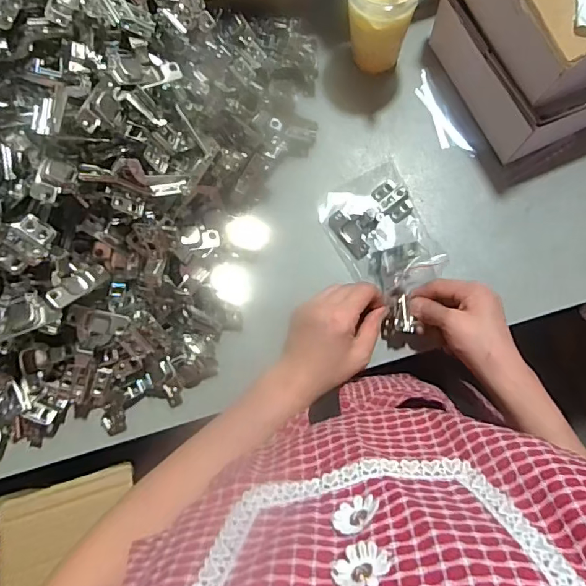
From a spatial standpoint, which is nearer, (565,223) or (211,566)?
(211,566)

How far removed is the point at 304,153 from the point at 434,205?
17.4cm

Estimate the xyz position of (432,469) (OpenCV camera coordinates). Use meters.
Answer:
(0.088, 0.104, 0.315)

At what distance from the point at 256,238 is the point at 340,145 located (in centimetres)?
15.8

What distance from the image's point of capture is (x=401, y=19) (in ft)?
1.56

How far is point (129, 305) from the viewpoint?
0.54 meters

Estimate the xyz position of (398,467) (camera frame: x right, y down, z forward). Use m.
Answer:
(0.068, 0.103, 0.319)

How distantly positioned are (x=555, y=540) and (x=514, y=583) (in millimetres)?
48

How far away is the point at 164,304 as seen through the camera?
0.53 meters

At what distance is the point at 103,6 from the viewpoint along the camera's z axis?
44.1 cm

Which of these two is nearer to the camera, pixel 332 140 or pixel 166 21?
pixel 166 21

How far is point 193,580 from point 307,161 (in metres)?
0.44

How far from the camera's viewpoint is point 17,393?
0.54m

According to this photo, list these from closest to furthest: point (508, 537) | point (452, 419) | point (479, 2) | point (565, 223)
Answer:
point (508, 537) < point (452, 419) < point (479, 2) < point (565, 223)

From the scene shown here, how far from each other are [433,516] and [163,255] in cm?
33.9

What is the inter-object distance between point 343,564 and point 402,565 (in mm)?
29

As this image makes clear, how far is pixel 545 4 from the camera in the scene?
48.4 centimetres

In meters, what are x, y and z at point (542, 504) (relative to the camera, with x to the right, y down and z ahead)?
(0.138, 0.112, 0.276)

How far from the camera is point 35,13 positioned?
43.2 cm

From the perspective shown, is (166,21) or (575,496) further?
(166,21)

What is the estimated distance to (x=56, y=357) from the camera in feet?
1.72

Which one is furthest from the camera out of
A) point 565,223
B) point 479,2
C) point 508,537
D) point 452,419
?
point 565,223

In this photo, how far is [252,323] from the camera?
0.57 metres
